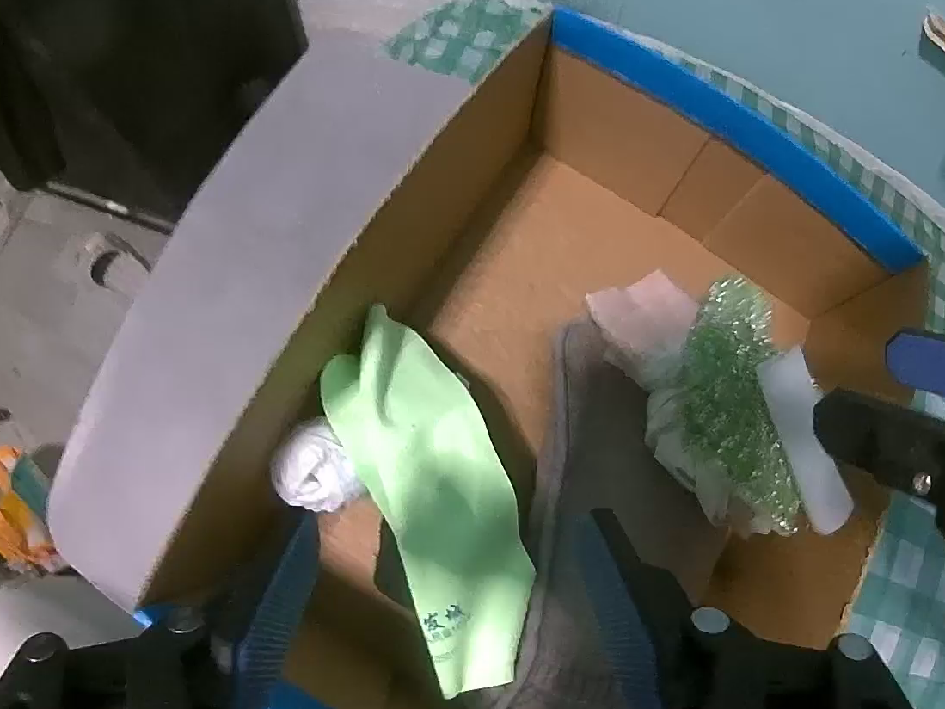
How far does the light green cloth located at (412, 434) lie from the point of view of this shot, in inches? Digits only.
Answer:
8.2
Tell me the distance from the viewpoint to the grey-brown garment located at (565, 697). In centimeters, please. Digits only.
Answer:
18.3
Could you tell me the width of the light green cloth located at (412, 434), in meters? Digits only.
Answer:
0.051
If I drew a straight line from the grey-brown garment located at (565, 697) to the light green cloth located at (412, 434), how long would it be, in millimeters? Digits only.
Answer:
127
